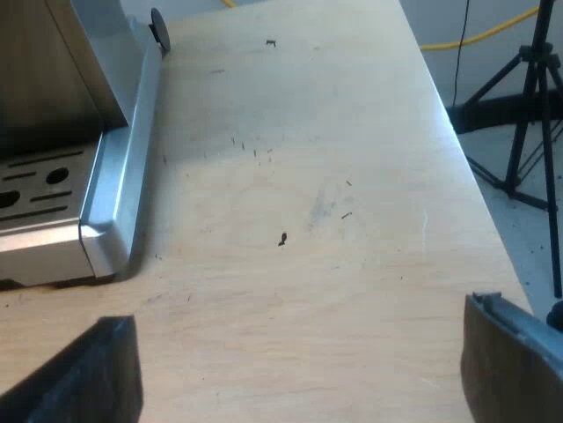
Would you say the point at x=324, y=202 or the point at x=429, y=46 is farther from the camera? Farther: the point at x=429, y=46
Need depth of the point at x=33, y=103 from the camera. About 454 mm from the camera.
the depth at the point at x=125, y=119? It's roughly 472 mm from the lens.
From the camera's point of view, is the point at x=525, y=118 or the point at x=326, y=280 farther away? I think the point at x=525, y=118.
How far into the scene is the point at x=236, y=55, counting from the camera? Close to 627 mm.
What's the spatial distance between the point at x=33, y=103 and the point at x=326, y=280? approx 286 mm
